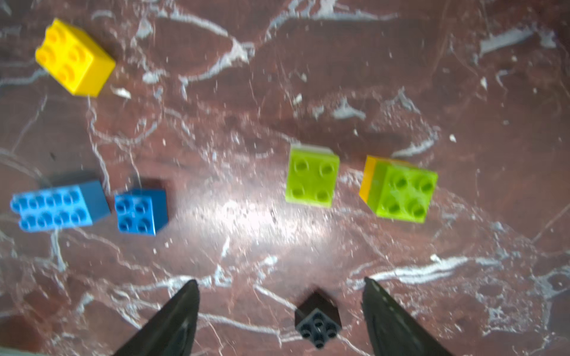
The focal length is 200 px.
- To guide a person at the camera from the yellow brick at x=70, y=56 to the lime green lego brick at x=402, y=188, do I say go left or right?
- right
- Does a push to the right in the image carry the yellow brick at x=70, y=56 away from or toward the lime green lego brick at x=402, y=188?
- toward
